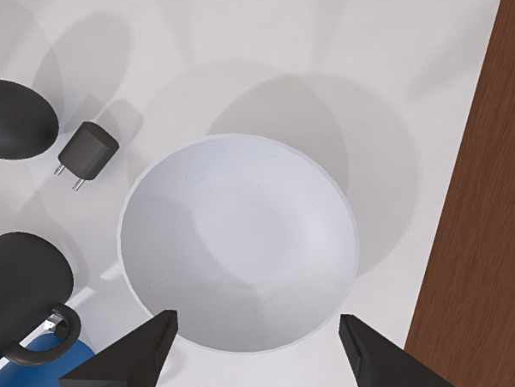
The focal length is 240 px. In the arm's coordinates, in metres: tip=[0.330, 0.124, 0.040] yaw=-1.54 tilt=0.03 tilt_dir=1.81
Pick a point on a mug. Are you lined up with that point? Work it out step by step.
Mug: at (24, 298)
Where the gripper would land: (262, 237)
Error right in the image ≈ -0.189 m
Error up in the image ≈ -0.038 m
Image right, in the arm's axes = (cos(yaw), sin(yaw)) = (cos(-1.54), sin(-1.54)) = (0.031, -1.000)
Image up, in the arm's axes = (-sin(yaw), cos(yaw)) = (1.000, 0.031)
Move = error right × image right + error up × image up = -0.189 × (0.031, -1.000) + (-0.038) × (1.000, 0.031) = (-0.044, 0.188) m
Target = tip + move = (0.330, 0.124) + (-0.044, 0.188) = (0.286, 0.312) m
Distance to move = √((-0.044)² + 0.188²) = 0.193 m
Lined up (within 0.02 m)? 0.193 ≥ 0.02, so no
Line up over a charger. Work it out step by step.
Charger: at (86, 153)
Where the gripper would land: (262, 237)
Error right in the image ≈ -0.139 m
Error up in the image ≈ 0.076 m
Image right, in the arm's axes = (cos(yaw), sin(yaw)) = (cos(-1.54), sin(-1.54)) = (0.031, -1.000)
Image up, in the arm's axes = (-sin(yaw), cos(yaw)) = (1.000, 0.031)
Move = error right × image right + error up × image up = -0.139 × (0.031, -1.000) + 0.076 × (1.000, 0.031) = (0.072, 0.141) m
Target = tip + move = (0.330, 0.124) + (0.072, 0.141) = (0.402, 0.265) m
Distance to move = √(0.072² + 0.141²) = 0.158 m
Lined up to begin with (within 0.02 m)? 0.158 ≥ 0.02, so no
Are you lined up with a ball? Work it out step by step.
Ball: at (16, 121)
Where the gripper would land: (262, 237)
Error right in the image ≈ -0.164 m
Error up in the image ≈ 0.099 m
Image right, in the arm's axes = (cos(yaw), sin(yaw)) = (cos(-1.54), sin(-1.54)) = (0.031, -1.000)
Image up, in the arm's axes = (-sin(yaw), cos(yaw)) = (1.000, 0.031)
Move = error right × image right + error up × image up = -0.164 × (0.031, -1.000) + 0.099 × (1.000, 0.031) = (0.094, 0.167) m
Target = tip + move = (0.330, 0.124) + (0.094, 0.167) = (0.424, 0.291) m
Distance to move = √(0.094² + 0.167²) = 0.192 m
Lined up (within 0.02 m)? 0.192 ≥ 0.02, so no
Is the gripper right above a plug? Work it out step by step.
Plug: at (56, 327)
Where the gripper would land: (262, 237)
Error right in the image ≈ -0.209 m
Error up in the image ≈ -0.104 m
Image right, in the arm's axes = (cos(yaw), sin(yaw)) = (cos(-1.54), sin(-1.54)) = (0.031, -1.000)
Image up, in the arm's axes = (-sin(yaw), cos(yaw)) = (1.000, 0.031)
Move = error right × image right + error up × image up = -0.209 × (0.031, -1.000) + (-0.104) × (1.000, 0.031) = (-0.110, 0.206) m
Target = tip + move = (0.330, 0.124) + (-0.110, 0.206) = (0.220, 0.330) m
Distance to move = √((-0.110)² + 0.206²) = 0.234 m
Lined up (within 0.02 m)? 0.234 ≥ 0.02, so no
